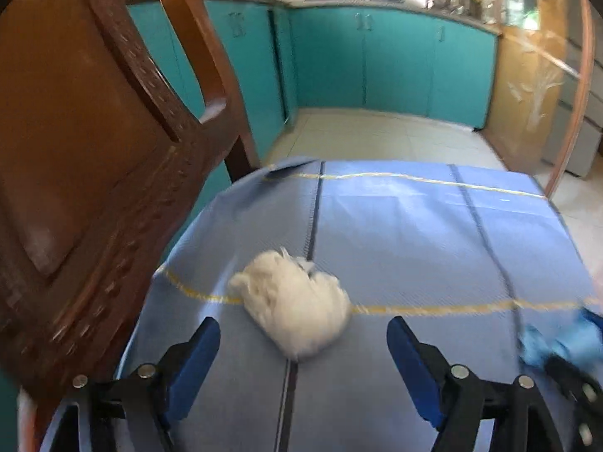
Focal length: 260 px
Any idea how wide the crumpled white wad is?
1) 0.031 m
2) 0.091 m
3) 0.064 m
4) 0.045 m
3
When you look at this photo, can you tell me which of the two, the blue-clothed table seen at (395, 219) or the crumpled white wad, is positioned farther away from the camera that took it?
1) the crumpled white wad
2) the blue-clothed table
2
Please determine how far apart the blue-clothed table and the crumpled white wad seen at (295, 304) are.
1) 0.092 m
2) 0.134 m
2
